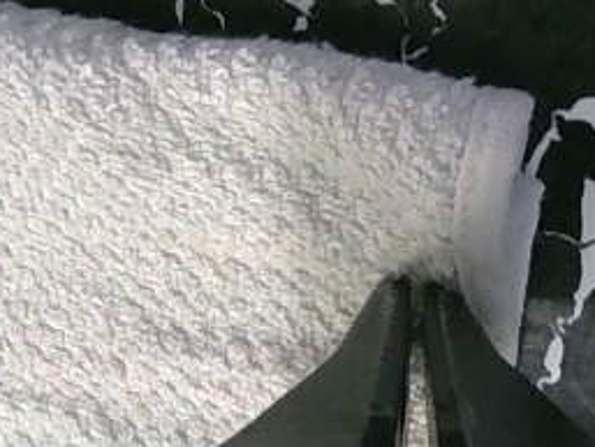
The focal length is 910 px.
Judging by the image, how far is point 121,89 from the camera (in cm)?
14.4

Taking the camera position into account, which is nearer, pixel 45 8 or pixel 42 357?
pixel 45 8

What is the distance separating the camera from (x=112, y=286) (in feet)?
0.53

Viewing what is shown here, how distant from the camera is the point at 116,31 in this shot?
14.6 cm

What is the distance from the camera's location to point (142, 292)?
16.0 centimetres

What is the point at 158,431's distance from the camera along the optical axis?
172mm

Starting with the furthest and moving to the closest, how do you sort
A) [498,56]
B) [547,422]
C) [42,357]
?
[42,357]
[498,56]
[547,422]

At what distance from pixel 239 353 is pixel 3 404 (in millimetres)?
50

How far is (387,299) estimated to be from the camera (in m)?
0.13

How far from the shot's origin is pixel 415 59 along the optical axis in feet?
0.45

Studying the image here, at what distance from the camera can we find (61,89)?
0.15 metres

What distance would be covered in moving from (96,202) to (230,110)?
30 mm

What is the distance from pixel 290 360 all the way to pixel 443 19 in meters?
0.06

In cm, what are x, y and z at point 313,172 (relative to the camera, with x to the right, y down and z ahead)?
(0.3, -0.8, 14.0)

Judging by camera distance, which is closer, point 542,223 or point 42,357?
point 542,223

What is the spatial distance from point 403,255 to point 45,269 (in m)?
0.06

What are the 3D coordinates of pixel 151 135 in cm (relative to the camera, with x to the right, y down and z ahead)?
(-2.2, -1.4, 14.6)

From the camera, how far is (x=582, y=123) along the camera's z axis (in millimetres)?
132

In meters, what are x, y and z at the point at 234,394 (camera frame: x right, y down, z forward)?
(-0.011, 0.030, 0.164)

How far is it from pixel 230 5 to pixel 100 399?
0.08 m

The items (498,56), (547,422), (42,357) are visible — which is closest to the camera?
(547,422)

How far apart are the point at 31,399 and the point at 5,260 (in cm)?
2.9

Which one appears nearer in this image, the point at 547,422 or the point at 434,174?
the point at 547,422
